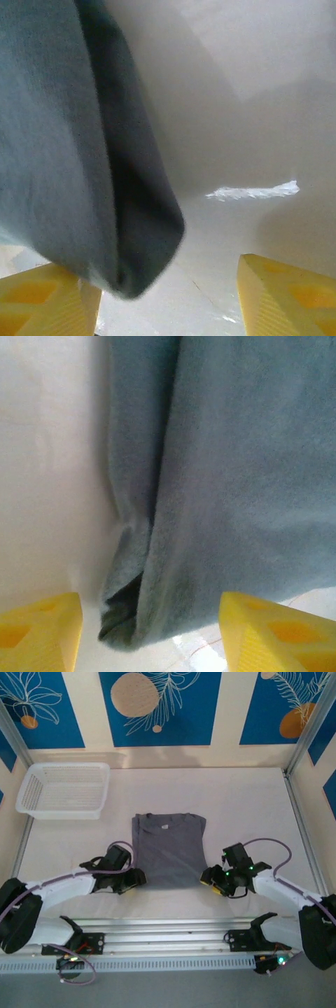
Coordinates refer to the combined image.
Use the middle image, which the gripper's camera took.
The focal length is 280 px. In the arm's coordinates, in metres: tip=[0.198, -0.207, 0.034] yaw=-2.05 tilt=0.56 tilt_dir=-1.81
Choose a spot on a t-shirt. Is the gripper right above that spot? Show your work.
T-shirt: pixel (258, 476)
Going straight down, the gripper lands at: (135, 589)
Offset right in the picture ≈ 0.064 m
Offset up in the picture ≈ 0.035 m
Picture right, in the arm's axes = (cos(yaw), sin(yaw)) = (cos(-2.05), sin(-2.05)) = (-0.461, -0.887)
Picture up, in the arm's axes = (-sin(yaw), cos(yaw)) = (0.887, -0.461)
Move = offset right × picture right + offset up × picture up = 0.064 × (-0.461, -0.887) + 0.035 × (0.887, -0.461) = (0.002, -0.073) m
Goal = tip + move = (0.198, -0.207) + (0.002, -0.073) = (0.200, -0.280) m
Length of the move = √(0.002² + (-0.073)²) = 0.073 m
Lined up (within 0.02 m)? 0.073 ≥ 0.02, so no
